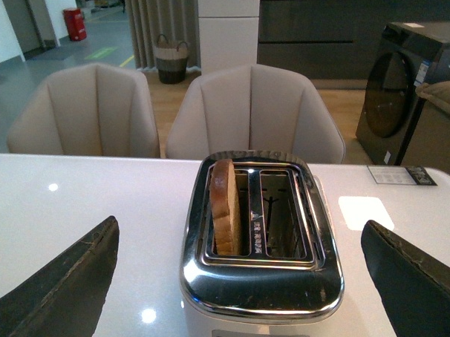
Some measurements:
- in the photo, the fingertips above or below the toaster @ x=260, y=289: above
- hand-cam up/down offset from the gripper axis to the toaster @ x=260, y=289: down 14.8 cm
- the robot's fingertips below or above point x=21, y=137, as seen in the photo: below
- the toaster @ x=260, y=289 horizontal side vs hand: right
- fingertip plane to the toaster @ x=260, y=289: 8.6 cm
